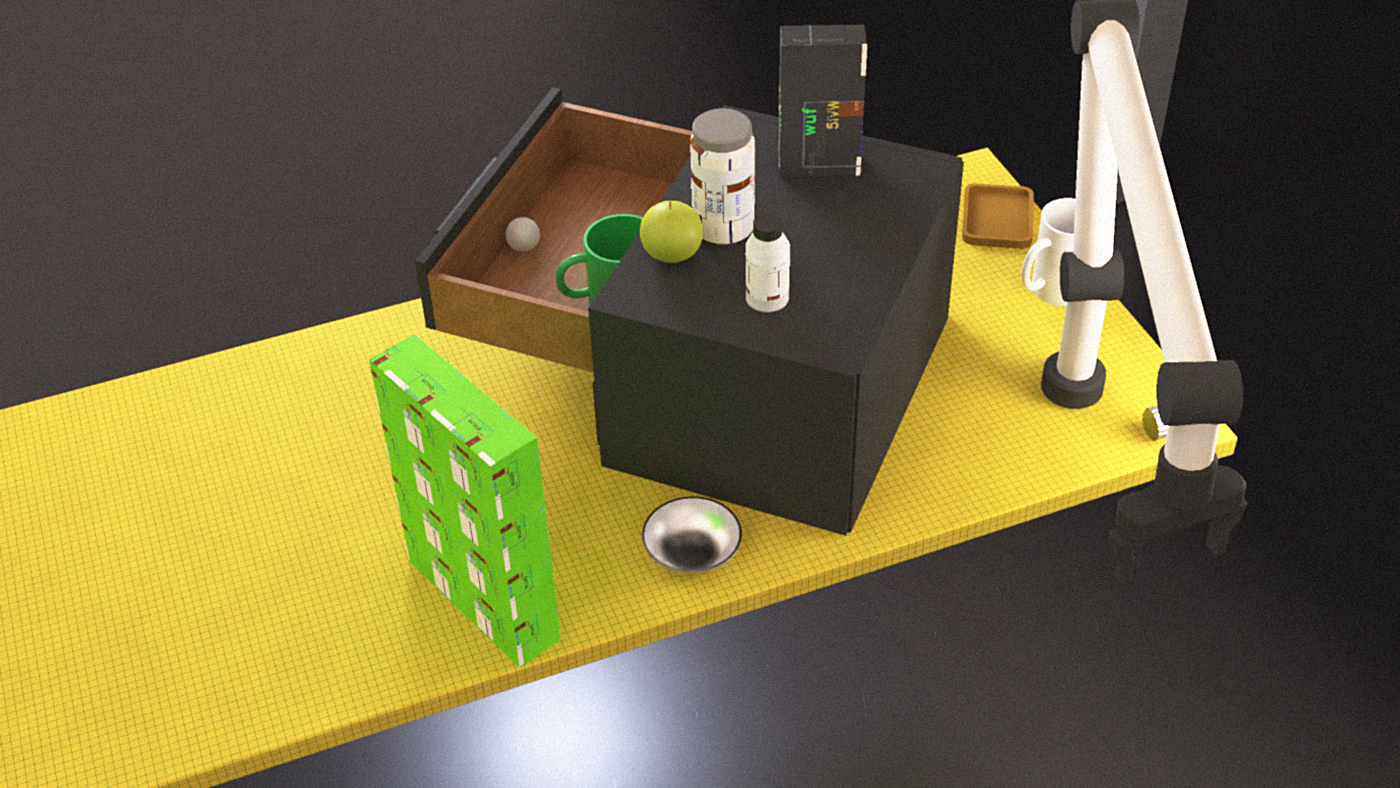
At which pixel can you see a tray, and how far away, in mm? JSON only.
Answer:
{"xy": [998, 216], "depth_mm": 2347}

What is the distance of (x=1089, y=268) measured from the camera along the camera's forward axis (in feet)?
6.468

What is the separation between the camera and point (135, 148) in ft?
12.237

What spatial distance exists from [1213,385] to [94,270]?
8.207ft

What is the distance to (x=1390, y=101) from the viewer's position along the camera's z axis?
3.763 meters

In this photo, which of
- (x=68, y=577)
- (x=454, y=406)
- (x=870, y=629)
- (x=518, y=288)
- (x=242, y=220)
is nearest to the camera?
(x=454, y=406)

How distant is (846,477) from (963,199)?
0.619m

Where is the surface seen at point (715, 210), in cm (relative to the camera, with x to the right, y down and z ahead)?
(1.6, -19.3, 191.1)

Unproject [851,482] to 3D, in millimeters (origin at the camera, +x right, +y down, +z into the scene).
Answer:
(160, 93, 1912)

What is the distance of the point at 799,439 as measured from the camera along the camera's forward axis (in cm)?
189.0

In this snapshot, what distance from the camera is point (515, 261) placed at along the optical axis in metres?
2.107

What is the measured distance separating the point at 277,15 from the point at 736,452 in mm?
2528

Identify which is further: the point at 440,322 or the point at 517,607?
the point at 440,322

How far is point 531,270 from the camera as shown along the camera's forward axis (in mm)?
2095

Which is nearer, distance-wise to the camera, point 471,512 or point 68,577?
point 471,512

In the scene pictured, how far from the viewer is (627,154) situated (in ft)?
7.232

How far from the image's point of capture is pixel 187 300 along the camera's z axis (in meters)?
3.385

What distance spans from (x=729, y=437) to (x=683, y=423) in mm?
53
